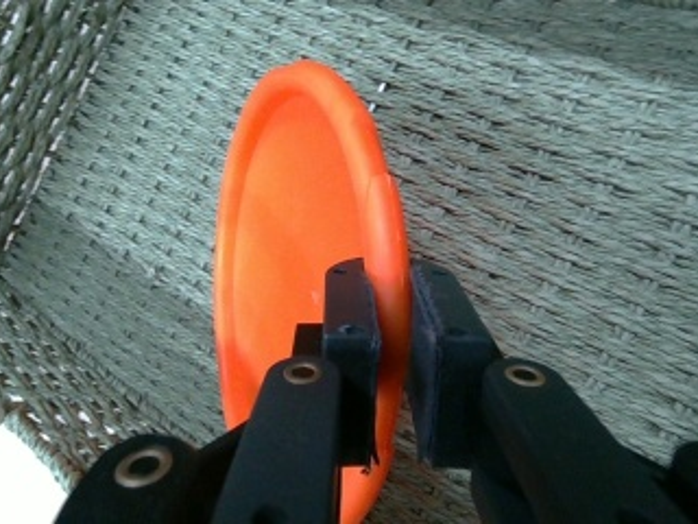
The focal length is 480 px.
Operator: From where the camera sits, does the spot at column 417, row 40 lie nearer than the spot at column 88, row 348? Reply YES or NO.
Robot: YES
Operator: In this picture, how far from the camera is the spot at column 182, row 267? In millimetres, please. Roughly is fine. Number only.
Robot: 239
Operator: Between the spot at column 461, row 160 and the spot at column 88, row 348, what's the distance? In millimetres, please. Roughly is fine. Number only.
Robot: 215
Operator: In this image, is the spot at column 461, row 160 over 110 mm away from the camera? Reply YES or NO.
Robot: YES
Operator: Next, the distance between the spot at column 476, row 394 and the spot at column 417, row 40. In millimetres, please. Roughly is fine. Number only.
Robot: 180
